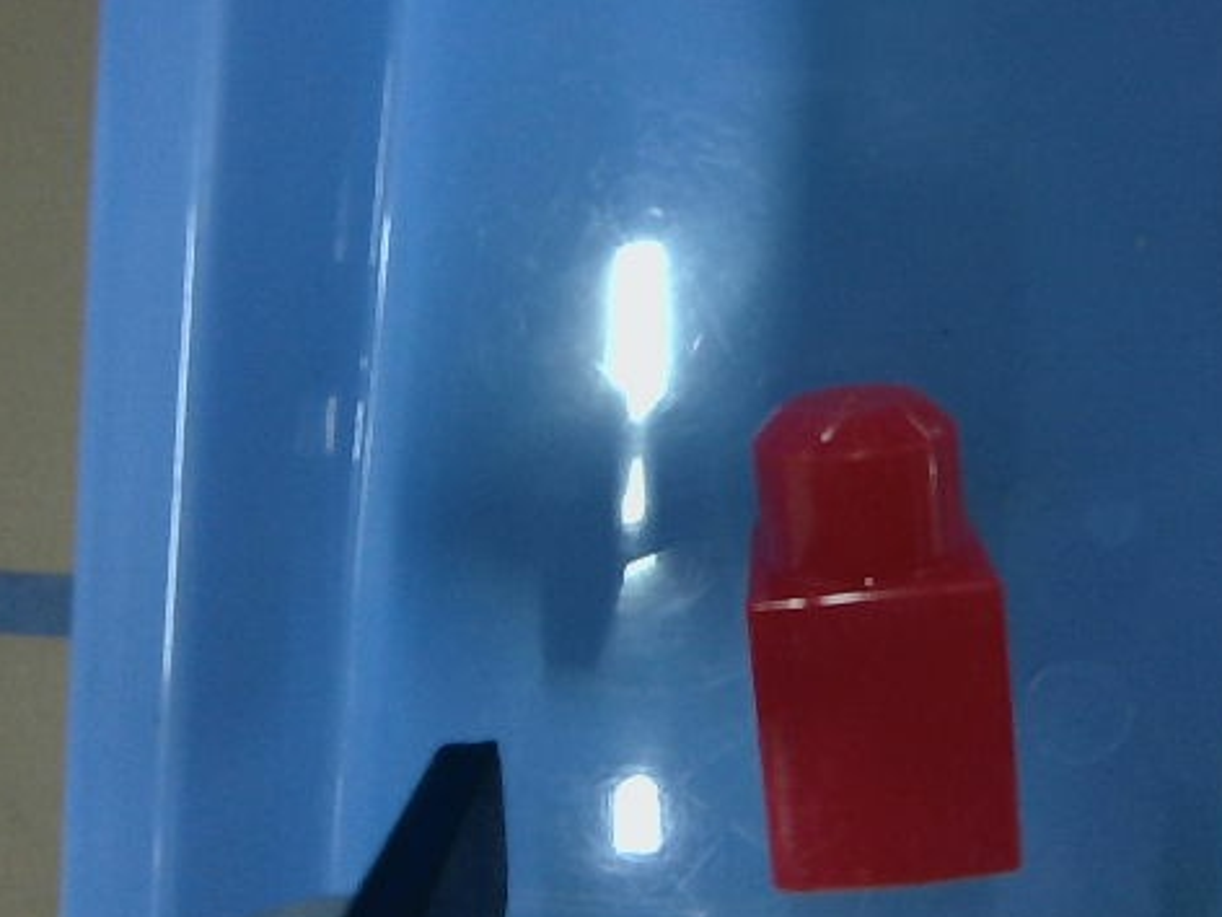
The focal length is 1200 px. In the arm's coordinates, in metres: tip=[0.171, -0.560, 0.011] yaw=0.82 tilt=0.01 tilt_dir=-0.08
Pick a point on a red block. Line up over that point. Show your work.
Red block: pixel (878, 638)
Where the gripper would land: (861, 764)
Gap right in the picture ≈ 0.001 m
Gap up in the picture ≈ 0.023 m
Picture right, in the arm's axes = (cos(yaw), sin(yaw)) = (cos(0.82), sin(0.82)) = (0.682, 0.731)
Picture up, in the arm's axes = (-sin(yaw), cos(yaw)) = (-0.731, 0.682)
Move = gap right × picture right + gap up × picture up = 0.001 × (0.682, 0.731) + 0.023 × (-0.731, 0.682) = (-0.016, 0.016) m
Target = tip + move = (0.171, -0.560) + (-0.016, 0.016) = (0.155, -0.544) m
Distance to move = √((-0.016)² + 0.016²) = 0.023 m
Lined up to begin with (within 0.02 m)? 0.023 ≥ 0.02, so no
